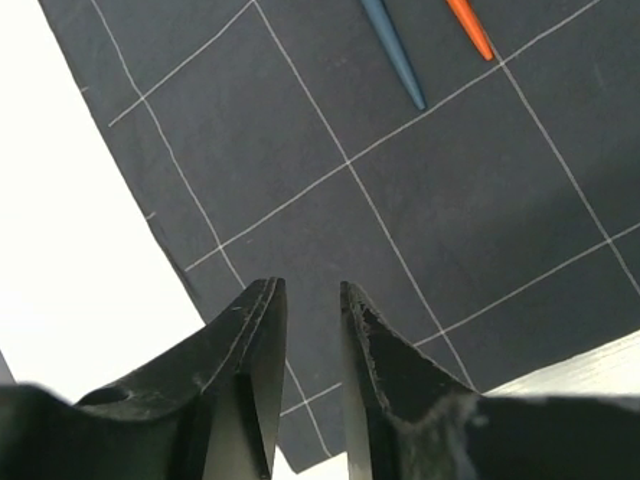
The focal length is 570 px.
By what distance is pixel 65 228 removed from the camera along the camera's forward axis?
35.9 centimetres

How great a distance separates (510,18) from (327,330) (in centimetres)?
17.7

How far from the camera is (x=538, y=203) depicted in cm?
25.8

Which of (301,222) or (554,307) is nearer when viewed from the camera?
(554,307)

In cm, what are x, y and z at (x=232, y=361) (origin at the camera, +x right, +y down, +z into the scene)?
(-1.4, 1.9, 8.9)

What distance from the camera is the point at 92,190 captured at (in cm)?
34.7

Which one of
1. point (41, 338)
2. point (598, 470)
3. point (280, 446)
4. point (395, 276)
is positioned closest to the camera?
point (598, 470)

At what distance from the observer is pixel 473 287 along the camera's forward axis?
0.889 feet

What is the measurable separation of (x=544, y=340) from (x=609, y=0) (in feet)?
0.507

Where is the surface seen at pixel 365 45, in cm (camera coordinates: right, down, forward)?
(2.2, -9.6, 27.6)

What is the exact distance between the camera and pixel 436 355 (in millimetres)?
280

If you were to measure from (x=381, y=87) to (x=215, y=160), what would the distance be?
0.100m

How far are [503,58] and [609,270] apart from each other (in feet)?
0.353

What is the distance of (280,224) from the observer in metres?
0.302

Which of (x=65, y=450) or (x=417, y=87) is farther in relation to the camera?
(x=417, y=87)

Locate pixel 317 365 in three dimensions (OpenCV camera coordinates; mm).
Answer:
(-1, 67, 304)

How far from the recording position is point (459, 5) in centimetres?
25.8

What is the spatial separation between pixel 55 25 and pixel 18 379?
0.237 metres

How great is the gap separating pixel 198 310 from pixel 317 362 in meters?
0.077

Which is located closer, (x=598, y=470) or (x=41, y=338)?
(x=598, y=470)

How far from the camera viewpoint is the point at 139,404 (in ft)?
0.220

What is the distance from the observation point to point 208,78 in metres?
0.307

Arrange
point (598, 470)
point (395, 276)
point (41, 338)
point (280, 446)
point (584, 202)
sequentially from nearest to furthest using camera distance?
point (598, 470)
point (584, 202)
point (395, 276)
point (280, 446)
point (41, 338)
